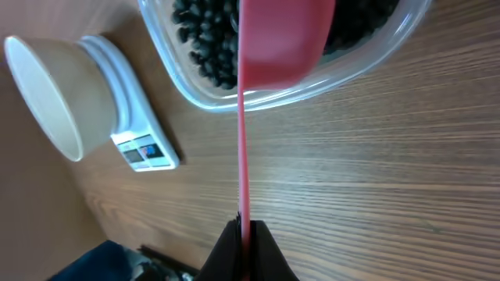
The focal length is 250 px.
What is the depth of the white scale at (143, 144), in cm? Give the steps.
Real size ≈ 21.3 cm
Edges: (86, 36), (156, 170)
Size in the image = √((156 - 86)² + (170 - 36)²) = 151 px
Depth = focal length × real size / size in the image = 250 × 21.3 / 151 = 35.3 cm
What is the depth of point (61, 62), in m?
0.28
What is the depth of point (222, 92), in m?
0.18
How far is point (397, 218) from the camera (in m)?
0.21
